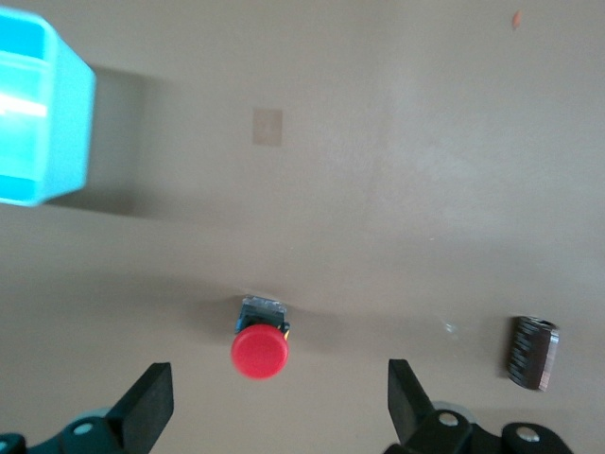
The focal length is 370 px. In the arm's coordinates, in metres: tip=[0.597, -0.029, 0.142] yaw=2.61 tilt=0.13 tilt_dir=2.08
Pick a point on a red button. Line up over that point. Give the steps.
Red button: at (259, 349)
Where the gripper would land: (274, 277)
Error right in the image: about -0.013 m
Error up in the image: about -0.030 m
Image right, in the arm's axes = (cos(yaw), sin(yaw)) = (cos(2.61), sin(2.61)) = (-0.862, 0.507)
Image up, in the arm's axes = (-sin(yaw), cos(yaw)) = (-0.507, -0.862)
Move = error right * image right + error up * image up = -0.013 * (-0.862, 0.507) + (-0.030) * (-0.507, -0.862) = (0.026, 0.019) m
New position = tip + move = (0.597, -0.029) + (0.026, 0.019) = (0.623, -0.010) m
Length of the move = sqrt(0.026^2 + 0.019^2) = 0.032 m
Lined up before the move (within 0.02 m)? 0.032 >= 0.02, so no
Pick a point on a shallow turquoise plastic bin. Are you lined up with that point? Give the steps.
Shallow turquoise plastic bin: at (47, 84)
Where the gripper would land: (274, 277)
Error right in the image: about -0.131 m
Error up in the image: about 0.141 m
Image right, in the arm's axes = (cos(yaw), sin(yaw)) = (cos(2.61), sin(2.61)) = (-0.862, 0.507)
Image up, in the arm's axes = (-sin(yaw), cos(yaw)) = (-0.507, -0.862)
Move = error right * image right + error up * image up = -0.131 * (-0.862, 0.507) + 0.141 * (-0.507, -0.862) = (0.041, -0.188) m
New position = tip + move = (0.597, -0.029) + (0.041, -0.188) = (0.638, -0.217) m
Length of the move = sqrt(0.041^2 + (-0.188)^2) = 0.192 m
Lined up (within 0.02 m)? 0.192 >= 0.02, so no
